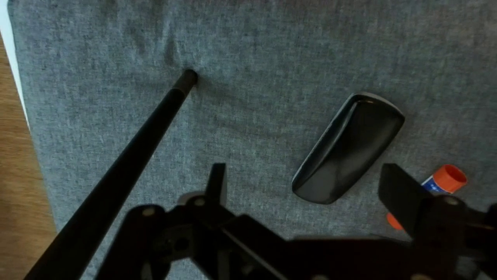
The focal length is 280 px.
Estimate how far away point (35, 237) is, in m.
1.112
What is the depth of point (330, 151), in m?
0.312
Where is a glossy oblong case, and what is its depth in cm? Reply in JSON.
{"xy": [347, 151], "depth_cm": 30.9}
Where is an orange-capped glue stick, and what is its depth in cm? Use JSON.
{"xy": [446, 181], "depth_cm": 30.3}
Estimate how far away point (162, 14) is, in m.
0.319
